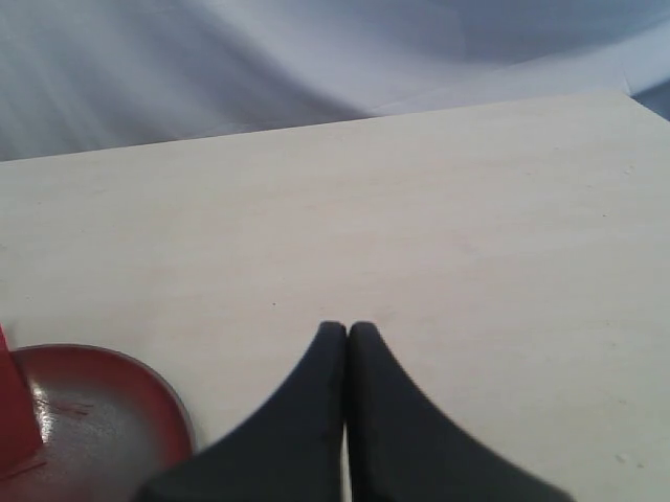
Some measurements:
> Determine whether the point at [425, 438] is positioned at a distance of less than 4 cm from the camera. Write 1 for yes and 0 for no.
0
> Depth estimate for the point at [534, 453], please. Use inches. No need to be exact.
11
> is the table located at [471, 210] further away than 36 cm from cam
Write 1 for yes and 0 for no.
1
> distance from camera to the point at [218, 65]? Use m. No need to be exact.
0.77
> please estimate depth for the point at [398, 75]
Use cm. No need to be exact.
80
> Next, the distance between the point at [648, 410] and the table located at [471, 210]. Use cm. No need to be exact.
21
